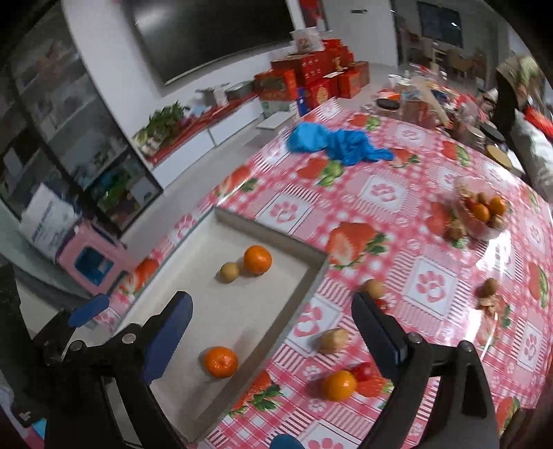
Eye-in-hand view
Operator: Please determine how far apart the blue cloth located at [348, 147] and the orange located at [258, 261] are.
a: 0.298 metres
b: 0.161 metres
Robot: a
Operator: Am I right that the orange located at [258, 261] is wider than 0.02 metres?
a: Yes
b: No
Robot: a
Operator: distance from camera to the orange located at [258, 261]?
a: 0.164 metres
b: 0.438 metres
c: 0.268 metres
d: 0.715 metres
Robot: c
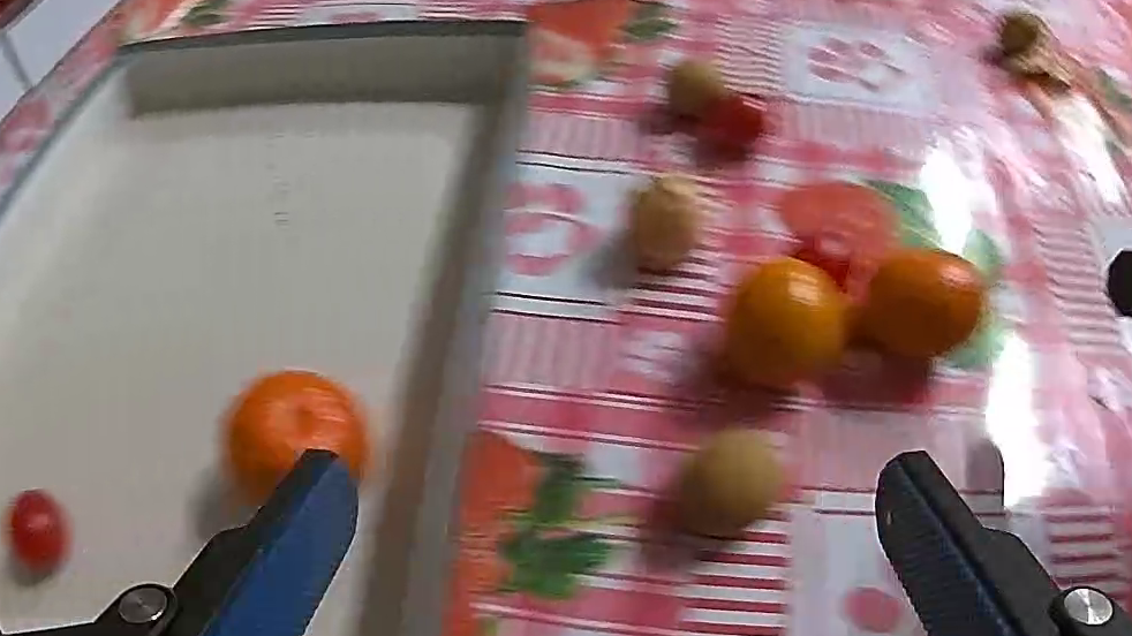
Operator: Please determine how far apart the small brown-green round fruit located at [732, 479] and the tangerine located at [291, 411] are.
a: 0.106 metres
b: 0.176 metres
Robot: a
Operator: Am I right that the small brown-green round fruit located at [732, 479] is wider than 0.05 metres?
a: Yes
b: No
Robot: b
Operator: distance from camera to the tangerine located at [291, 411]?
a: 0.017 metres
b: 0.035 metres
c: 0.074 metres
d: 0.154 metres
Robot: d
